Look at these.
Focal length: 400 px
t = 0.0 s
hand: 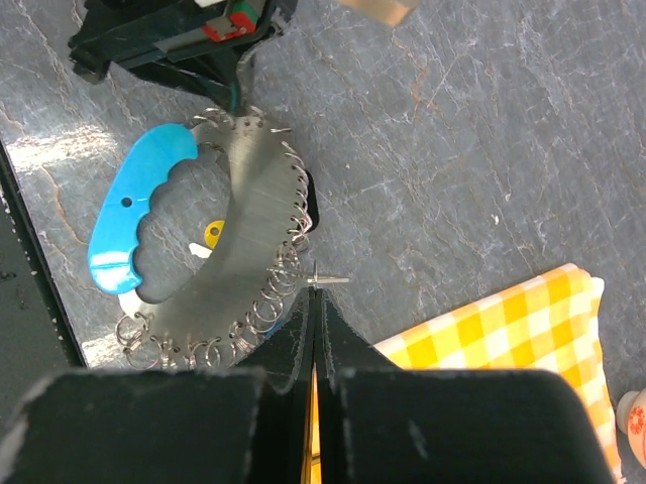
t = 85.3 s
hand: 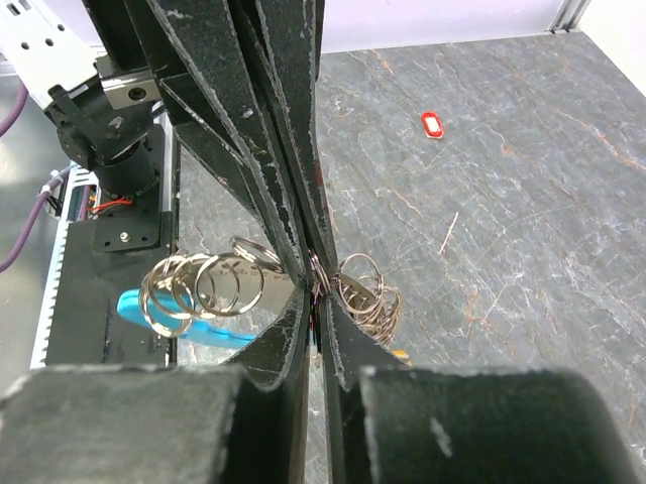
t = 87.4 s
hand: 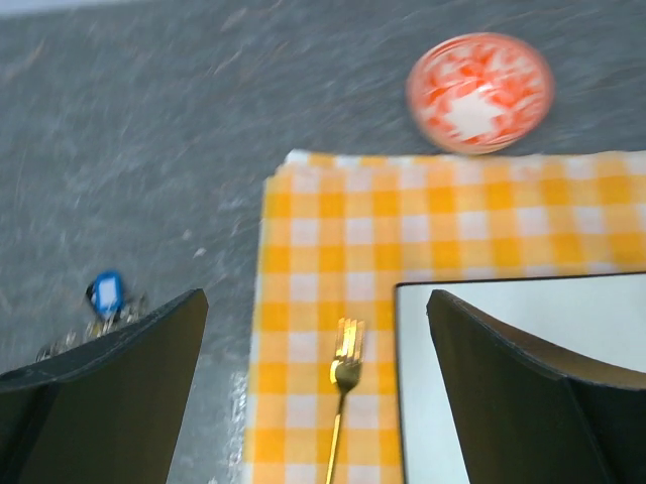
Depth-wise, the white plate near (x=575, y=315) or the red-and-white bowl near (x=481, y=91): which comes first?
white plate
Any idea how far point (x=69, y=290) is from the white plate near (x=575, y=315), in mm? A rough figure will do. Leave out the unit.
465
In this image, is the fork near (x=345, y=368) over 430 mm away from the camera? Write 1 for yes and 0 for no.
0
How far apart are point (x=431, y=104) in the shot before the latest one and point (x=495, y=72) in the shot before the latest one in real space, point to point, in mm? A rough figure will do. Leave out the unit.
143
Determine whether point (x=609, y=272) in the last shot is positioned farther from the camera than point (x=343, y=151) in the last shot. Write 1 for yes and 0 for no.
0
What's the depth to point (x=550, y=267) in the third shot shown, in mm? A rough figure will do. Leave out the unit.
327
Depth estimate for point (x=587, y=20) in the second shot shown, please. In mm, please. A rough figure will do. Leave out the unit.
714
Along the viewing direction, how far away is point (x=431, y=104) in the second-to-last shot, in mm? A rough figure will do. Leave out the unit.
581
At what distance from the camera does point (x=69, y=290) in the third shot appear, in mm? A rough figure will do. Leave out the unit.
399
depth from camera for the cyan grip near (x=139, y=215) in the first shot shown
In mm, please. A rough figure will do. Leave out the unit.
258
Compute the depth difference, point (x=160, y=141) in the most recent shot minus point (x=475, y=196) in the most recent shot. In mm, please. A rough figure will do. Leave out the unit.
81
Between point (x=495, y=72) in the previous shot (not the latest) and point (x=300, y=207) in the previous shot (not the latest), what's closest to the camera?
point (x=300, y=207) in the previous shot (not the latest)
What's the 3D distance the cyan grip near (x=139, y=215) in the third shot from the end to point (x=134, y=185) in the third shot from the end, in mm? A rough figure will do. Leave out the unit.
20
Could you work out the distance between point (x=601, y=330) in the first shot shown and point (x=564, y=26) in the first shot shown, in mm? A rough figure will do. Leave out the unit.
314
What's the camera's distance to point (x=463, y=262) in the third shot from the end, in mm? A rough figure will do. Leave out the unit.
353
